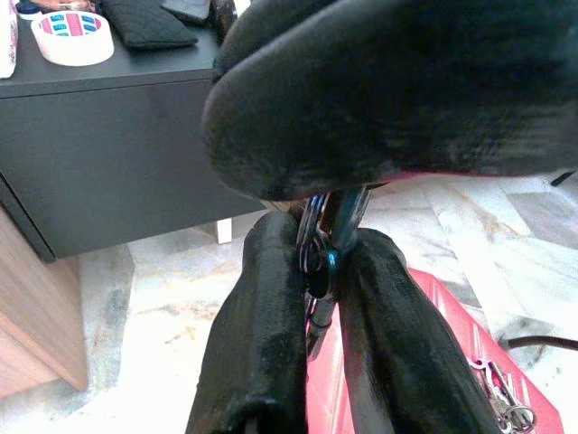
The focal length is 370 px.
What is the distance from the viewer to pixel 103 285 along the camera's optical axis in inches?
35.25

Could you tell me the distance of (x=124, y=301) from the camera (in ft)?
2.877

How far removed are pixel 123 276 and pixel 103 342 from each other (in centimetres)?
17.0

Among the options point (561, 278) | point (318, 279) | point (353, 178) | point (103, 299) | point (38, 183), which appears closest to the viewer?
point (353, 178)

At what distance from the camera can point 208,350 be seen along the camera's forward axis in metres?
0.063

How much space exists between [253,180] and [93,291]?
0.965 metres

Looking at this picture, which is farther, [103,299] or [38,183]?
[103,299]

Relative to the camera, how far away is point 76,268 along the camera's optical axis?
0.871 meters

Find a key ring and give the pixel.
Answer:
(316,257)

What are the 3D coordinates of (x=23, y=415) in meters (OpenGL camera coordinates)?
(-0.510, -0.377, -0.700)

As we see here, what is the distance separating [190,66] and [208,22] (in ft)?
0.459

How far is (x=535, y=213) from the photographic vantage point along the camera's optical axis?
1259 mm

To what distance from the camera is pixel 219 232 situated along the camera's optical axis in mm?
974

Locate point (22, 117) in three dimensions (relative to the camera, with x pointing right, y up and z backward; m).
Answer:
(-0.344, 0.127, -0.467)

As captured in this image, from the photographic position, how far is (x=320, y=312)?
8.7 cm

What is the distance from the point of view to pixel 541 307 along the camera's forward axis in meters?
1.007

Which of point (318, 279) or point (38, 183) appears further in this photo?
point (38, 183)

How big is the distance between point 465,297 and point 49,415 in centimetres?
100.0
